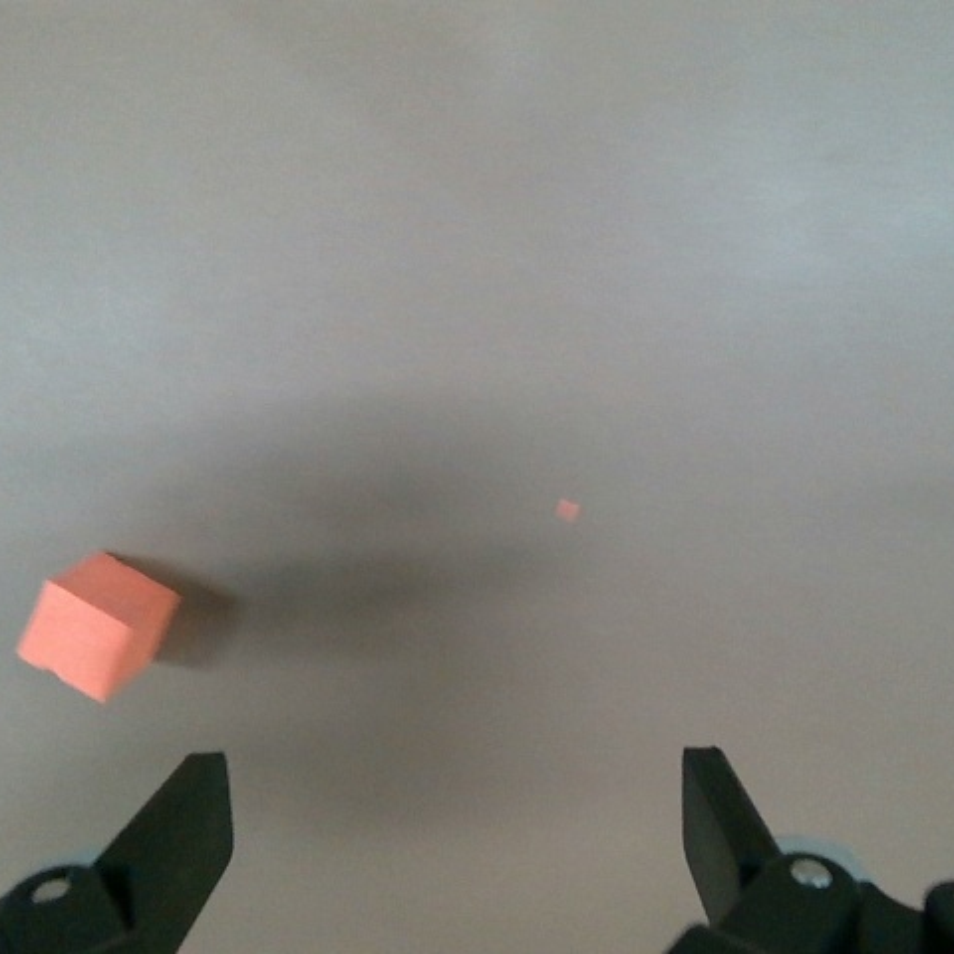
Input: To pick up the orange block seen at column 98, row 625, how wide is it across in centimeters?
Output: 8.2
